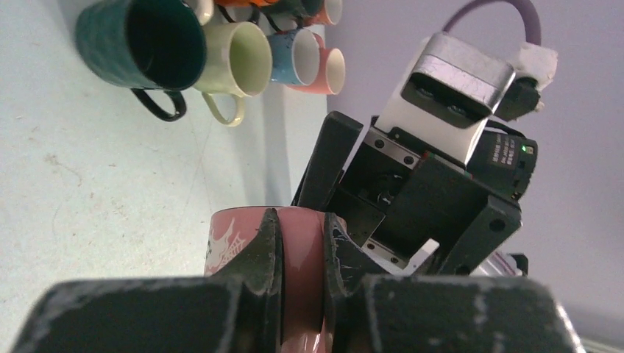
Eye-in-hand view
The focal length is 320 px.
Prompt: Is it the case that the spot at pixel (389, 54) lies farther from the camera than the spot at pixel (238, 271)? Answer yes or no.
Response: Yes

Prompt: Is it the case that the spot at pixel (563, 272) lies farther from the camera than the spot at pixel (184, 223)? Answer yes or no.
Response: Yes

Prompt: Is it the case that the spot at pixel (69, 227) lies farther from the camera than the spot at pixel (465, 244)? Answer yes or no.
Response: Yes

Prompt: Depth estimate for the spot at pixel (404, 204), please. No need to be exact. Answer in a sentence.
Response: The picture puts the spot at pixel (404, 204) at a depth of 8 inches.

